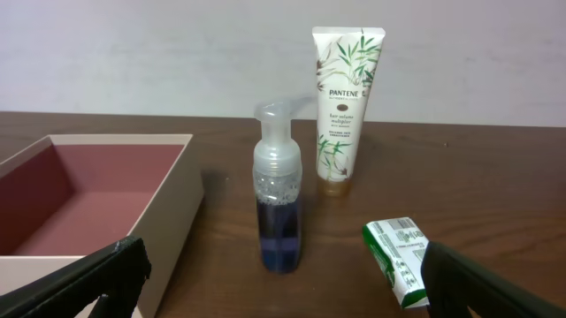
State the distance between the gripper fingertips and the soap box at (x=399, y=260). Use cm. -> Around 21.1 cm, I'd say.
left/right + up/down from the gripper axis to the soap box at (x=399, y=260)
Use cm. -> The alignment correction needed for the soap box at (x=399, y=260) in the tool frame is 10.9 cm right and 12.5 cm down.
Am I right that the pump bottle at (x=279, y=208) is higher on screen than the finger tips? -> Yep.
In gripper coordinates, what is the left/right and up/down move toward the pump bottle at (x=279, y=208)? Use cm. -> Move the gripper 0.2 cm left and 6.7 cm down.
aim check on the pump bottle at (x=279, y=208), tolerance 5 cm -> nope
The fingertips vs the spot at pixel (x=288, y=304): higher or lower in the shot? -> In the shot, the fingertips appear higher than the spot at pixel (x=288, y=304).
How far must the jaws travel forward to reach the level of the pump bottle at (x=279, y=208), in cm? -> Estimated 13.0 cm.
